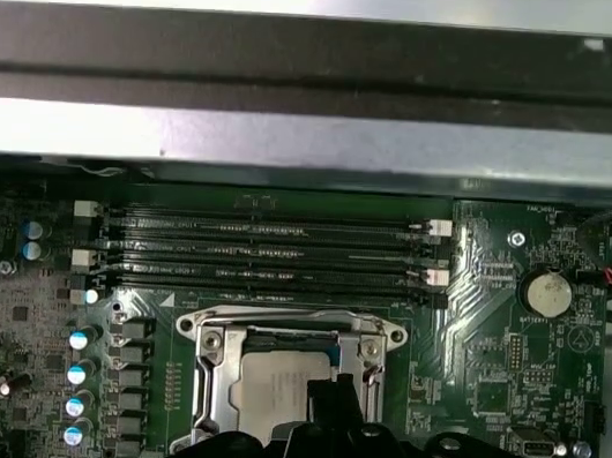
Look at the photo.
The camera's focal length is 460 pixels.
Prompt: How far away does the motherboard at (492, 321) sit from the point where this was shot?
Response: 20.7 cm.

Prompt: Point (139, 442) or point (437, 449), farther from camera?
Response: Point (139, 442).

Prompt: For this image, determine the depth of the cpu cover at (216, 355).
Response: 20.2 cm.

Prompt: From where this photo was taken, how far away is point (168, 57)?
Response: 5.5 cm.

